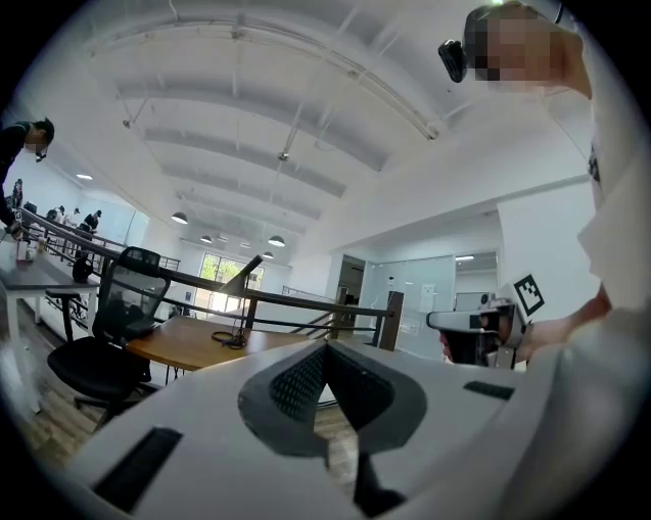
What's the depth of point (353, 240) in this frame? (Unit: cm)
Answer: approx. 298.5 cm
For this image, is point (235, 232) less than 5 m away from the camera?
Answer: no
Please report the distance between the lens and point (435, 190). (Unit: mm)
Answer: approx. 1564 mm
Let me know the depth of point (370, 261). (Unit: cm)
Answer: approx. 504.1 cm
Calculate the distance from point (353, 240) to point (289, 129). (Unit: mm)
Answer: approx. 2490 mm
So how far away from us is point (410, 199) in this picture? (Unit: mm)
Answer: approx. 1923 mm
